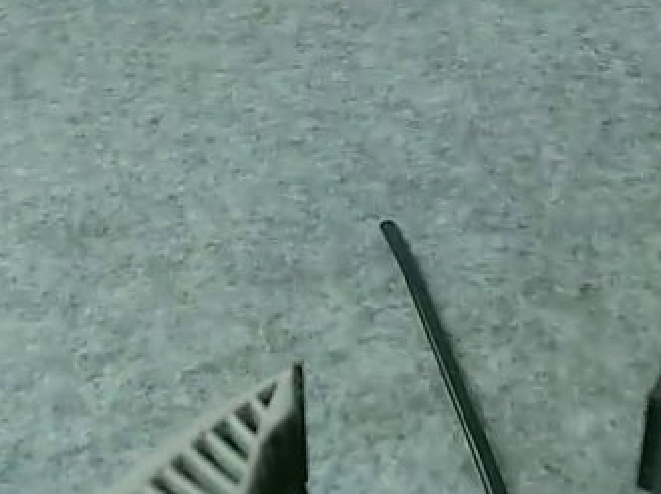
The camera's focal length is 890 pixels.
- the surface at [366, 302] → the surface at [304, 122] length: 101 mm.
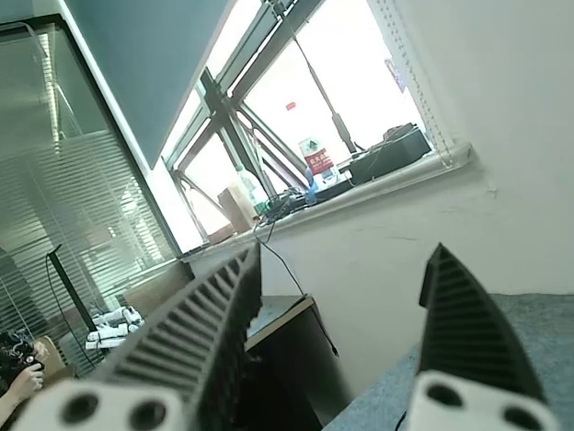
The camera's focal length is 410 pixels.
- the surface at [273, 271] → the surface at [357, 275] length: 374 mm.
